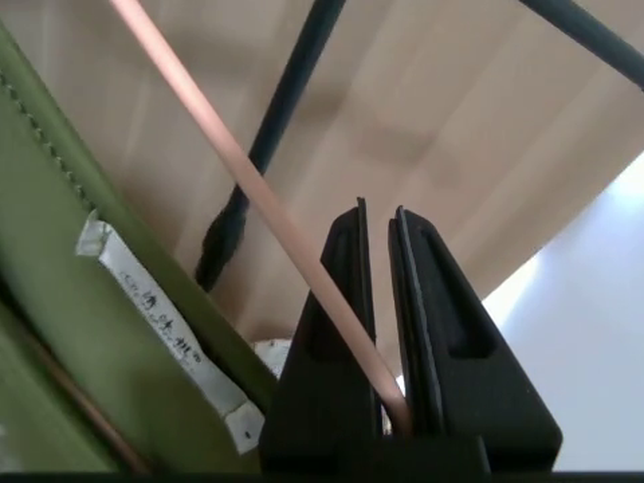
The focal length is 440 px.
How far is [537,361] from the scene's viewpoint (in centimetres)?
92.7

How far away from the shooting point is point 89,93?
542mm

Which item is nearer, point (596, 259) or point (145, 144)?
point (145, 144)

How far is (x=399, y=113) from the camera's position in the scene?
25.76 inches

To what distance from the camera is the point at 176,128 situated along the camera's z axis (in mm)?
602

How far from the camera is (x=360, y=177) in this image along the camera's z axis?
2.435 feet

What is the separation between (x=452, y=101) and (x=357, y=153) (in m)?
0.17

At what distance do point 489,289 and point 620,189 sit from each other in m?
0.37

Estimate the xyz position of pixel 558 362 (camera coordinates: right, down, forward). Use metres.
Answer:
(0.501, 0.257, 0.886)

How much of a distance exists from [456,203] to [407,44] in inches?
14.23

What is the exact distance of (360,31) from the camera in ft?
1.78

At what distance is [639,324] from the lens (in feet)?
2.50

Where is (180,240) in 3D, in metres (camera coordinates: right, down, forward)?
(-0.242, -0.001, 0.766)

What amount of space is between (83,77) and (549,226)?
87.5 centimetres

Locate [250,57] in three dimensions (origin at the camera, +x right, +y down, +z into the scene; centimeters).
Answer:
(-8.8, -22.8, 54.2)

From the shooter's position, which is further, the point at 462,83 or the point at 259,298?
the point at 259,298

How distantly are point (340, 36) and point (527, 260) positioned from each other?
68.9 cm

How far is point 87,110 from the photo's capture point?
560 mm

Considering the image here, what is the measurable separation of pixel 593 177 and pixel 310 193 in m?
0.55

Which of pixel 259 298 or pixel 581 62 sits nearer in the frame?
pixel 581 62

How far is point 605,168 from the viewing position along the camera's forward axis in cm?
79.8
